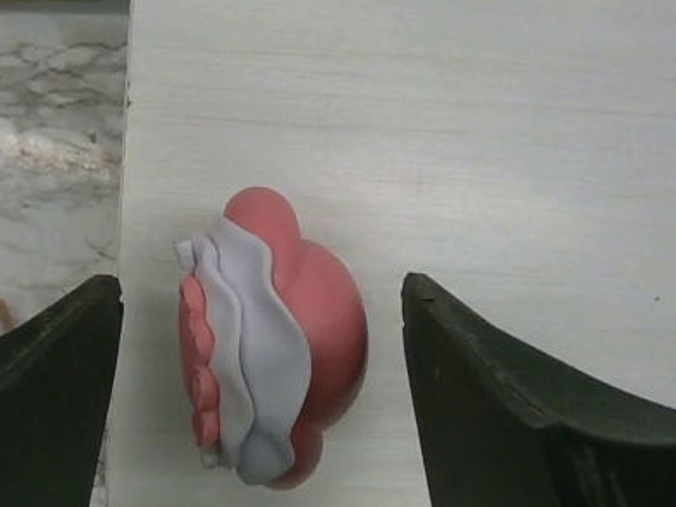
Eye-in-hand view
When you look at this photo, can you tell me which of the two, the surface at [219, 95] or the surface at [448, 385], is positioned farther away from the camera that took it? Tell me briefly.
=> The more distant is the surface at [219, 95].
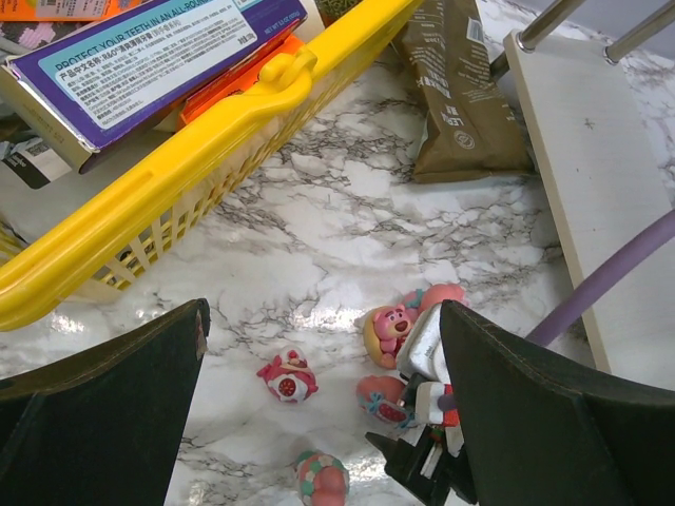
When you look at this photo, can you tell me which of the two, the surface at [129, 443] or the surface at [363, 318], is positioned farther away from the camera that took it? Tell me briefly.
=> The more distant is the surface at [363, 318].
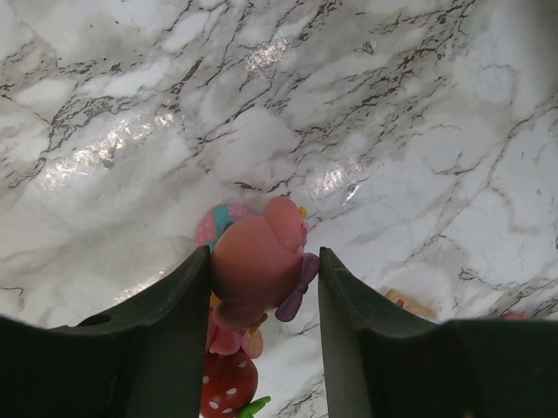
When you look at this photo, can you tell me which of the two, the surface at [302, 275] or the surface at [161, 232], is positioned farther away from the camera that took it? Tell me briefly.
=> The more distant is the surface at [161, 232].
